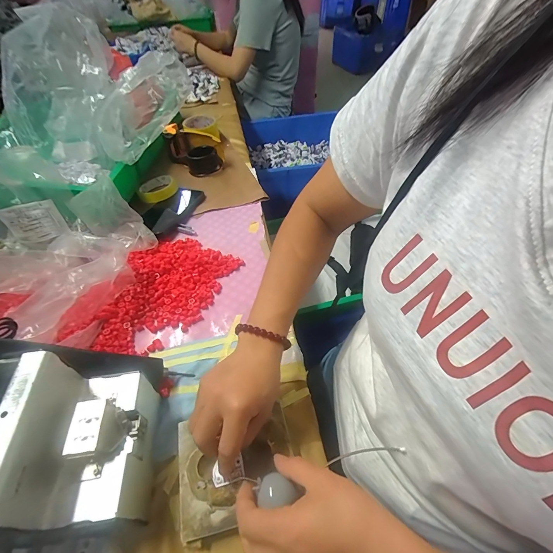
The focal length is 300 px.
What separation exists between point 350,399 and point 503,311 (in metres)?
0.237

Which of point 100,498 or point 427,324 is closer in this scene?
point 427,324

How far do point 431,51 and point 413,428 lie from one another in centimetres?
27.3

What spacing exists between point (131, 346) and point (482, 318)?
0.421m

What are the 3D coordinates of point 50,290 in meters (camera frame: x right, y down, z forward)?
(-0.291, 0.018, 0.390)

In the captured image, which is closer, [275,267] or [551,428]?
[551,428]

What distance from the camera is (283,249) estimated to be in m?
0.360

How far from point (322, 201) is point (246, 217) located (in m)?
0.277

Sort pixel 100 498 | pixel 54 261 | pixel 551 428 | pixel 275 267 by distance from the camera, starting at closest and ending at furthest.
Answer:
pixel 551 428 → pixel 100 498 → pixel 275 267 → pixel 54 261

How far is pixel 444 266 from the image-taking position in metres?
0.178

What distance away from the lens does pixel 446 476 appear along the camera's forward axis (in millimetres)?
227

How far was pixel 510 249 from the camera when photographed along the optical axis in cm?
14.2

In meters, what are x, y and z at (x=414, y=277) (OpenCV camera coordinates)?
(0.088, 0.001, 0.194)

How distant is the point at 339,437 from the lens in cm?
37.0

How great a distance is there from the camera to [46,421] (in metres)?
0.278

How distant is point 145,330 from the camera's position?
1.473ft

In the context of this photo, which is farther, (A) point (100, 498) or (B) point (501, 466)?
(A) point (100, 498)

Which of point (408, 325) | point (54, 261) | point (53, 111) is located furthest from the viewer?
point (53, 111)

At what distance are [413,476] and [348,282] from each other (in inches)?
22.91

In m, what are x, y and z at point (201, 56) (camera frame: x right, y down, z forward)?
(-0.348, -1.021, 1.408)

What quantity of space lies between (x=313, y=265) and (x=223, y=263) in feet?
0.675

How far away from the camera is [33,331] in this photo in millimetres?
372

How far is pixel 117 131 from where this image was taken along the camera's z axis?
58.8cm
